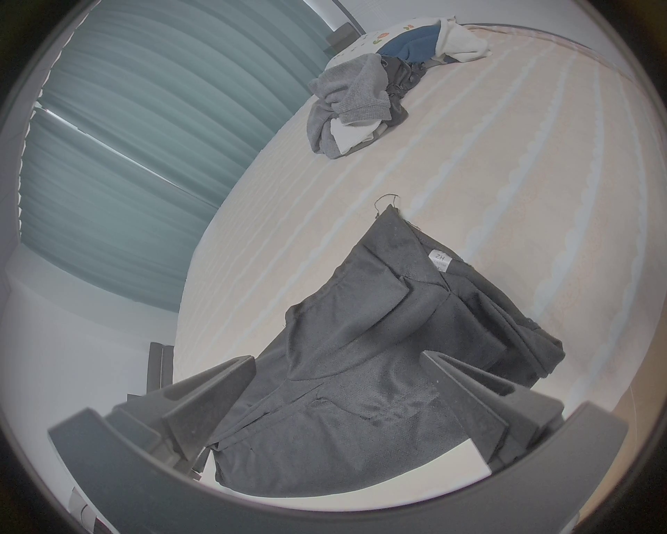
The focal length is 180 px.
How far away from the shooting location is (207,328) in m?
0.45

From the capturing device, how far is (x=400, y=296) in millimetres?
144

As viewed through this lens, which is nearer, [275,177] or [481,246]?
[481,246]

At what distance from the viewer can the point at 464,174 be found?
6.24 inches

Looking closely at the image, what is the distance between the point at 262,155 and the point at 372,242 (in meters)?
1.03

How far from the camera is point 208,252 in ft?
2.59

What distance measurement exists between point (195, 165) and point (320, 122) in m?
1.36

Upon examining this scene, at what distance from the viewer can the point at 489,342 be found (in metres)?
0.10

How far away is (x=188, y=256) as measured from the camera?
4.963 ft

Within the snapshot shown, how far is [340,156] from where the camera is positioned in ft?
1.05

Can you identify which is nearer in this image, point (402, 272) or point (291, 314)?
point (402, 272)

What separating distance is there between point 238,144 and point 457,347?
1621 mm

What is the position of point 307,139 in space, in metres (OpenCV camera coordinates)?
(-0.080, -0.398, 0.491)

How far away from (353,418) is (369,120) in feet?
1.27

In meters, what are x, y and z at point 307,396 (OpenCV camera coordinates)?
(-0.027, 0.138, 0.167)

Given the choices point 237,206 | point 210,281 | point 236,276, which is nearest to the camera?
point 236,276

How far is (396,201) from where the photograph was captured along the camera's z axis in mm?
205

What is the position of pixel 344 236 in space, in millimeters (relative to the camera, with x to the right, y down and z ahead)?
(15, -40, 237)

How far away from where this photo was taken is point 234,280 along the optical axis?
421 mm

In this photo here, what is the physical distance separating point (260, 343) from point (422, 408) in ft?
0.82

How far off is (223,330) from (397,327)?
406 millimetres

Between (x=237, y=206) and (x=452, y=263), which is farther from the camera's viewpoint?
(x=237, y=206)

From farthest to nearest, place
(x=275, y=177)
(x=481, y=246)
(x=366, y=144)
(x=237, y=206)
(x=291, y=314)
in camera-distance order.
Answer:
1. (x=237, y=206)
2. (x=275, y=177)
3. (x=366, y=144)
4. (x=291, y=314)
5. (x=481, y=246)
